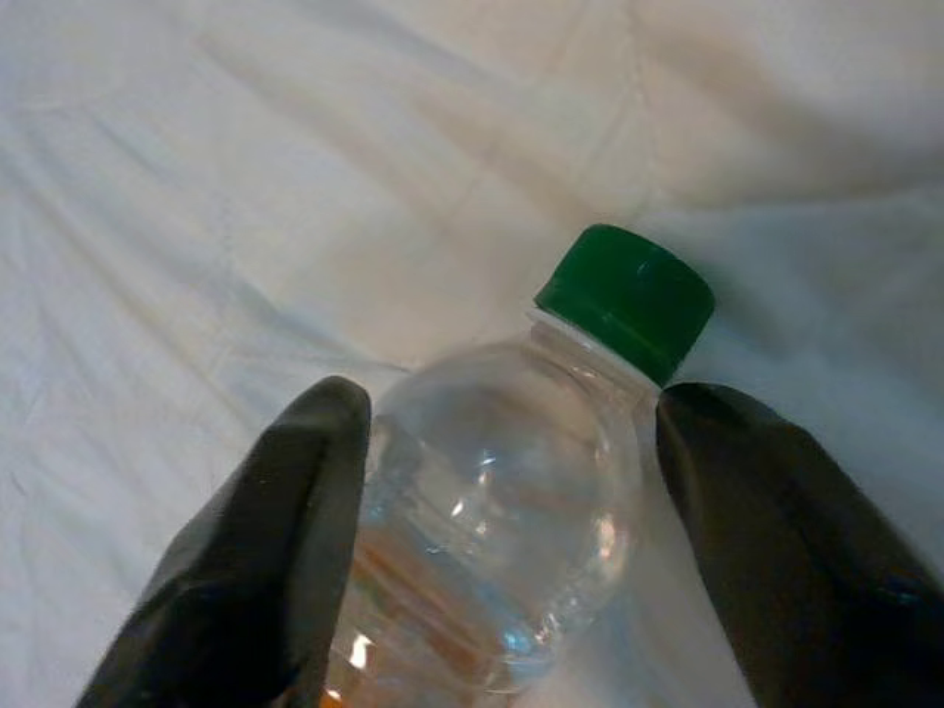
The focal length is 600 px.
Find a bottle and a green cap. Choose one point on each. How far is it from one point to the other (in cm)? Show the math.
Bottle: at (502, 502), depth ~ 10.3 cm
Green cap: at (627, 300), depth ~ 9.3 cm
Offset across the image ~ 3.9 cm
Depth offset = 10.3 - 9.3 = 1.0 cm
Straight-line distance = sqrt(offset across the image**2 + depth offset**2) = sqrt(3.9**2 + 1.0**2) = 4.0 cm
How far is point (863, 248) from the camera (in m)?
0.088
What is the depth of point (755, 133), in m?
0.093
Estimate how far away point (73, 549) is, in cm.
19.0
